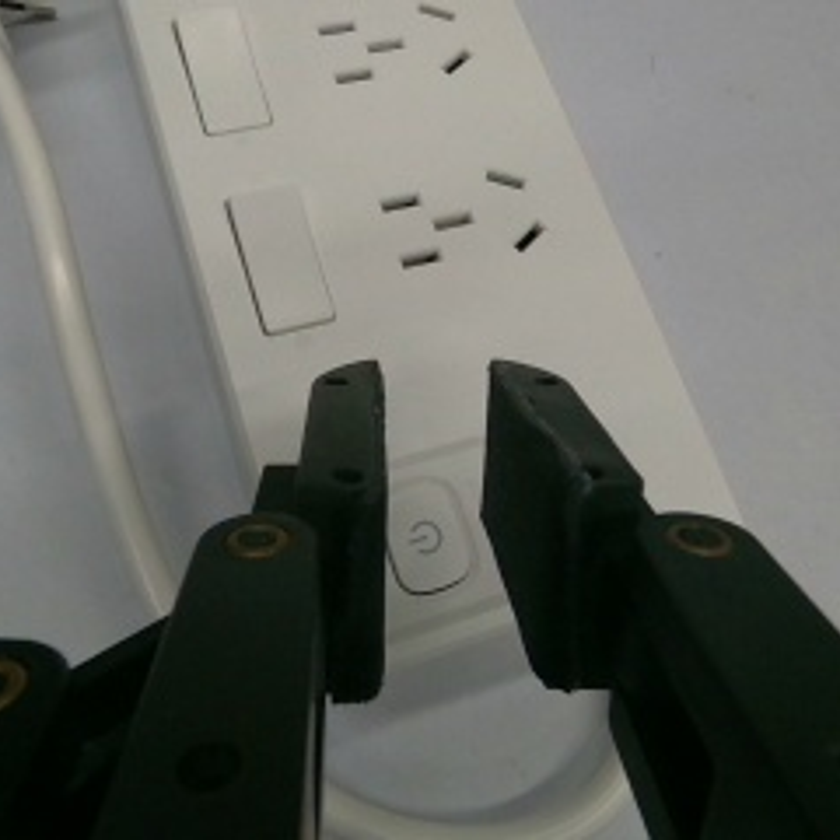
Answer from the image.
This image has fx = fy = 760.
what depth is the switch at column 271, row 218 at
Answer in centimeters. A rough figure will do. 14 cm or so.
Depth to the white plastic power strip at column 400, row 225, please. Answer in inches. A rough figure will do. That's 6 in.
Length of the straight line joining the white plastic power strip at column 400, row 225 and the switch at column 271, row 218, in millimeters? About 25 mm apart.
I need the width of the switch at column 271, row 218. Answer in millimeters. About 12 mm.
